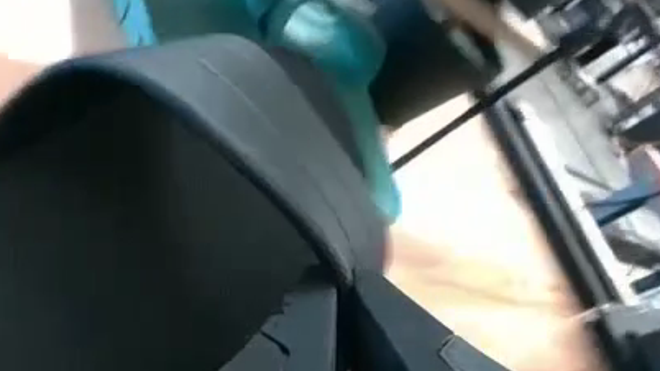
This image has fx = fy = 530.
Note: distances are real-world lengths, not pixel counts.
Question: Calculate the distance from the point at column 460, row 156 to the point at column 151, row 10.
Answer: 14.1 inches

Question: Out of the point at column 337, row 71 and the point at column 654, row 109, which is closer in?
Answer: The point at column 337, row 71

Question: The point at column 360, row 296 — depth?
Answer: 3.5 inches

